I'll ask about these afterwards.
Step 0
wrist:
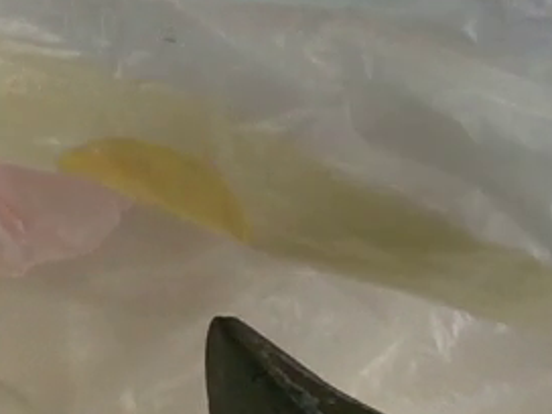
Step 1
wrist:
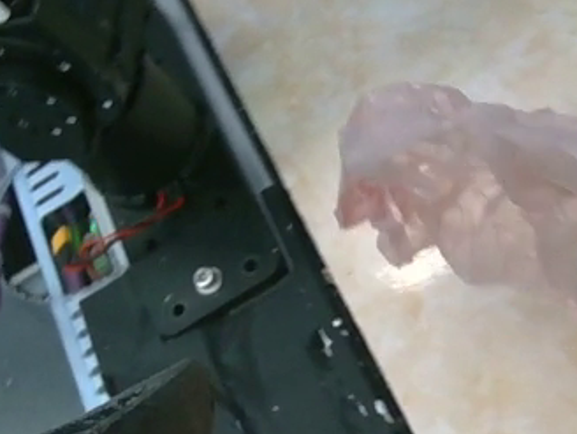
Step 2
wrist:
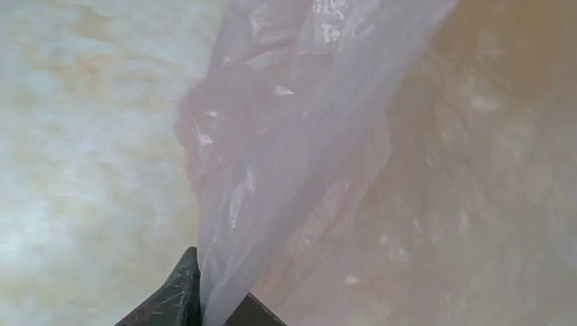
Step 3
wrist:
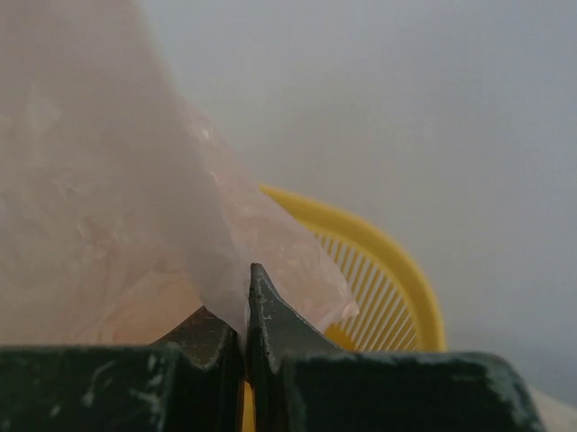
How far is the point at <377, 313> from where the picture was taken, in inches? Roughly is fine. 10 inches
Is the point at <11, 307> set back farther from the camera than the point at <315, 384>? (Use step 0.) yes
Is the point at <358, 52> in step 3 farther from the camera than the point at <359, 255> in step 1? no
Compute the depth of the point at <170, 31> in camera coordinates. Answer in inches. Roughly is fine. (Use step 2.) 14 inches
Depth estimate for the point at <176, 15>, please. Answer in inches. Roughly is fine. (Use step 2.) 15 inches
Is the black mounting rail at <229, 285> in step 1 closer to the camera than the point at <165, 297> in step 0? no
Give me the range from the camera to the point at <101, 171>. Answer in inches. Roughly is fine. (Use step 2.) 12 inches
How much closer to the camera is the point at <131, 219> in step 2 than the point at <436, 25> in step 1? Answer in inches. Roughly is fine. 4 inches
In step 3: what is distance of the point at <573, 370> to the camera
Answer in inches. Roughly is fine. 16 inches
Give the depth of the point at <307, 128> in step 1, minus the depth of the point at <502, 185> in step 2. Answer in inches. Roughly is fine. 2 inches
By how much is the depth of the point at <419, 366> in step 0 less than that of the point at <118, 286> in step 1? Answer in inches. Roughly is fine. 5 inches
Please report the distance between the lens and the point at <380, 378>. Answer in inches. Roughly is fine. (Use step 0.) 10 inches
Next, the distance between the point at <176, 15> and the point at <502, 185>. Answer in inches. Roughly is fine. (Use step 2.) 10 inches
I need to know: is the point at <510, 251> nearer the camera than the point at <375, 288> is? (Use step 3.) no
